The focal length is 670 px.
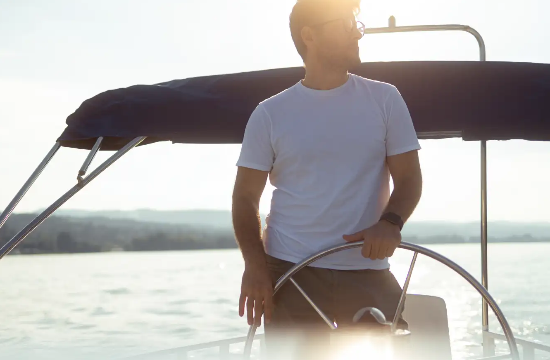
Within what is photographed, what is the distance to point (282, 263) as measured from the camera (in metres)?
1.51

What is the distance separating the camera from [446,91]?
2337mm

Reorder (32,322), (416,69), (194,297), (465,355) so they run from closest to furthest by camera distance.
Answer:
(416,69)
(465,355)
(32,322)
(194,297)

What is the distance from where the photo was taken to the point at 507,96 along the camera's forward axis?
7.48 feet

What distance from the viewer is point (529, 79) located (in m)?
2.29

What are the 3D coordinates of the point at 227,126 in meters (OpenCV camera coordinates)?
(-0.17, -0.19, 2.37)

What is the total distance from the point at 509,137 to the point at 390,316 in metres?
1.12

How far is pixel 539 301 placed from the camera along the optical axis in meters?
19.9

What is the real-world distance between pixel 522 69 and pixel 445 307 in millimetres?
862

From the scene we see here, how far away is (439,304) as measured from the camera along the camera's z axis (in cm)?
229

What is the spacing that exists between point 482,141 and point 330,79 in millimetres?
1194

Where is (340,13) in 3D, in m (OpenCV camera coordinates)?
(0.15, -0.38, 1.53)

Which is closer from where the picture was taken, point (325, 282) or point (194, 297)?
point (325, 282)

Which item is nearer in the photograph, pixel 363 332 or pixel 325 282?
pixel 363 332

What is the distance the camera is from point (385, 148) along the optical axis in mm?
1529

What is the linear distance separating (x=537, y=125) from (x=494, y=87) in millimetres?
191

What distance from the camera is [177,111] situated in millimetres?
2387

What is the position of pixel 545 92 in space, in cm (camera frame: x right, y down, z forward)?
(90, -29, 225)

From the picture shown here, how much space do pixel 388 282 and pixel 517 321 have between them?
629 inches

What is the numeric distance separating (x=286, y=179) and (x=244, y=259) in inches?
8.8

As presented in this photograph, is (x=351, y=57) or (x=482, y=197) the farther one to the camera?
(x=482, y=197)

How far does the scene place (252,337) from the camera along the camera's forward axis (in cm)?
131

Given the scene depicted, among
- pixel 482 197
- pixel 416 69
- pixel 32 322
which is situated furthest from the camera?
pixel 32 322
